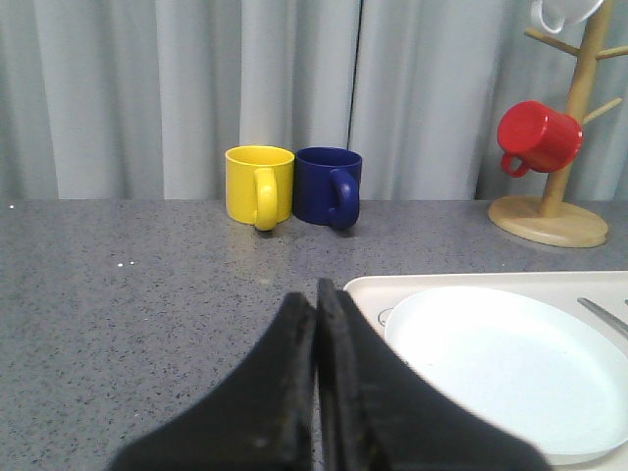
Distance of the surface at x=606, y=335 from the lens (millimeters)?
429 millimeters.
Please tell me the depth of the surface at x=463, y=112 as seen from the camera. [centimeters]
67.3 centimeters.
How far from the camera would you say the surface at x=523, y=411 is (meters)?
0.341 meters.
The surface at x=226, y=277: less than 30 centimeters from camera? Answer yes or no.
No.
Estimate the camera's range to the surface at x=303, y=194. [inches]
24.4 inches.
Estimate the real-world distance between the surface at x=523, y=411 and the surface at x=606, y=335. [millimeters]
146 millimeters.
